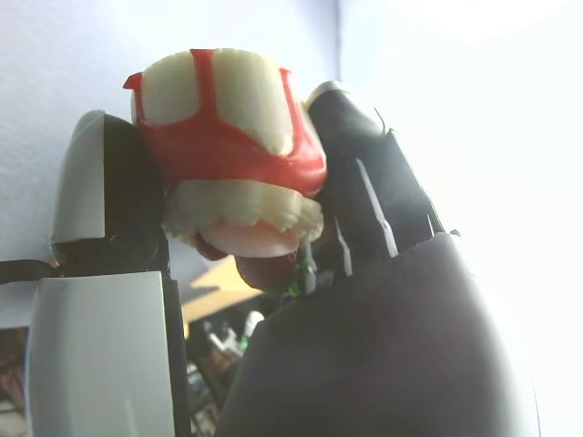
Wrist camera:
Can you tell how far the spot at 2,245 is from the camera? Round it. 29 centimeters
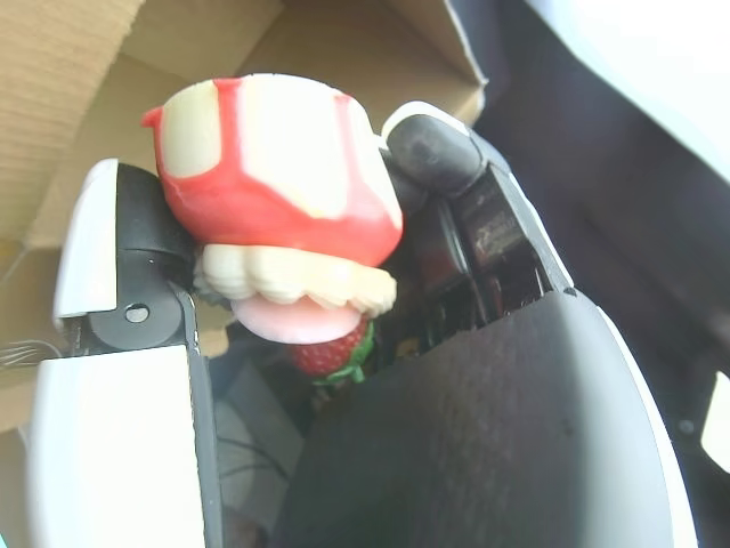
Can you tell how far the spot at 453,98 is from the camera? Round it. 24 centimeters
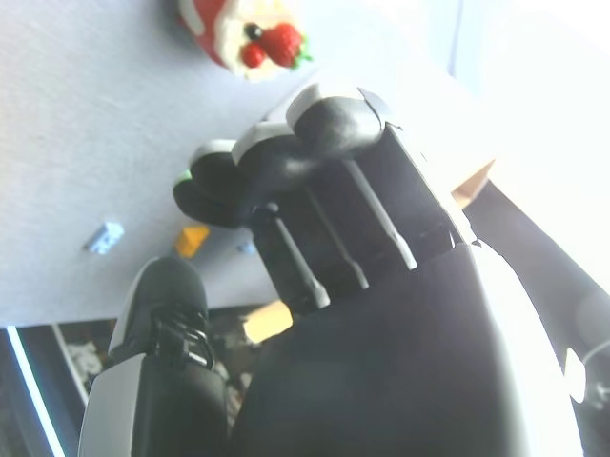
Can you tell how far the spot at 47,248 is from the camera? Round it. 26 centimeters
